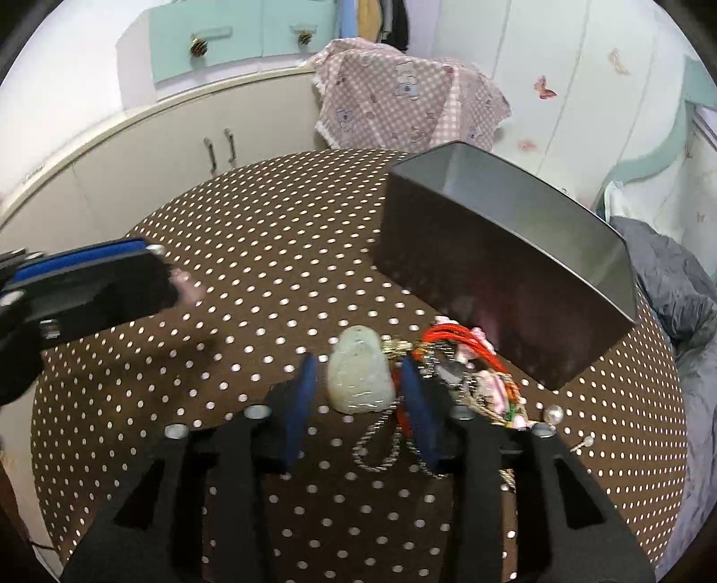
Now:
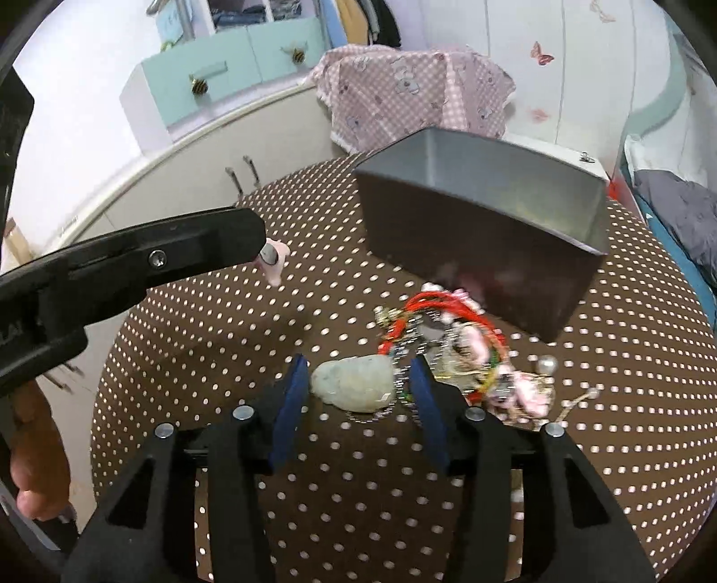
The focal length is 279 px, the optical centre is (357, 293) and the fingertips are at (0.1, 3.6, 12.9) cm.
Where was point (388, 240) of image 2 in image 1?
[404, 257]
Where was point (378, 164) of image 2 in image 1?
[412, 171]
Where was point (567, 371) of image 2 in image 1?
[569, 420]
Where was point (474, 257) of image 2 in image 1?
[492, 293]
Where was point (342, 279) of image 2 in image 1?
[343, 294]
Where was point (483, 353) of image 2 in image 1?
[500, 402]
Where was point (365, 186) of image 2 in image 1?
[395, 191]
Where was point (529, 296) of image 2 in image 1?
[542, 344]
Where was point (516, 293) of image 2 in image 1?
[530, 340]
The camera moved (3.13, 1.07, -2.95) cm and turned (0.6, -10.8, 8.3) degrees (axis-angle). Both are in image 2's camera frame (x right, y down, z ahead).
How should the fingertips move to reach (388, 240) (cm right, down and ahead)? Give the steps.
Same point in image 1: (404, 257)
Lens distortion: small
Without the rotation = (404, 257) rotated by (-0.6, 10.8, -8.3) degrees = (454, 248)
Parallax in x = 454 - 388 = 66 px
Pixels from centre = 454 - 357 = 97 px
Depth = (focal length * move right - pixels from centre * move ahead) / parallax = (279 * 3.13 - 97 * (-2.95)) / 66 = (873.27 - (-286.15)) / 66 = 1159.42 / 66 = 17.6 cm
Right of the camera = (x - centre x) * depth / focal length = (388 - 357) * 17.6 / 279 = 2.0 cm
Down from the camera = (y - centre y) * depth / focal length = (240 - 293) * 17.6 / 279 = -3.3 cm
From the fingertips = (right, down, depth) - fingertips = (2.0, -3.3, 17.6) - (0.1, 3.6, 12.9) = (1.9, -6.9, 4.7) cm
Between the fingers? no
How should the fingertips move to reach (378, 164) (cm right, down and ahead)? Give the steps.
Same point in image 1: (412, 171)
Lens distortion: small
Without the rotation = (412, 171) rotated by (-0.6, 10.8, -8.3) degrees = (449, 157)
Parallax in x = 449 - 378 = 71 px
Pixels from centre = 449 - 357 = 92 px
Depth = (focal length * move right - pixels from centre * move ahead) / parallax = (279 * 3.13 - 92 * (-2.95)) / 71 = (873.27 - (-271.4)) / 71 = 1144.67 / 71 = 16.1 cm
Right of the camera ≈ 1.3 cm
Down from the camera ≈ -8.0 cm
From the fingertips = (right, down, depth) - fingertips = (1.3, -8.0, 16.1) - (0.1, 3.6, 12.9) = (1.2, -11.6, 3.2) cm
Between the fingers? no
